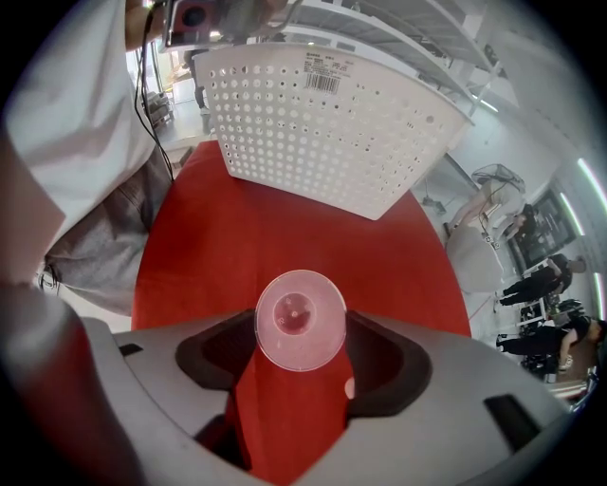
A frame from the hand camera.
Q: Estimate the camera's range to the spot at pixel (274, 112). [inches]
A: 5.7 inches
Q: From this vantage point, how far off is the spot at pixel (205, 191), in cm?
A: 24.4 centimeters
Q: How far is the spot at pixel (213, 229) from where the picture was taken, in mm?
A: 209 millimeters
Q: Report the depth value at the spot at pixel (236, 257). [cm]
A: 19.4 centimeters
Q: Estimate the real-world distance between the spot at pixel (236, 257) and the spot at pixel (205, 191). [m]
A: 0.164 meters
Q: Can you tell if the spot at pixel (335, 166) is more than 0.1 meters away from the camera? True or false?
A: True
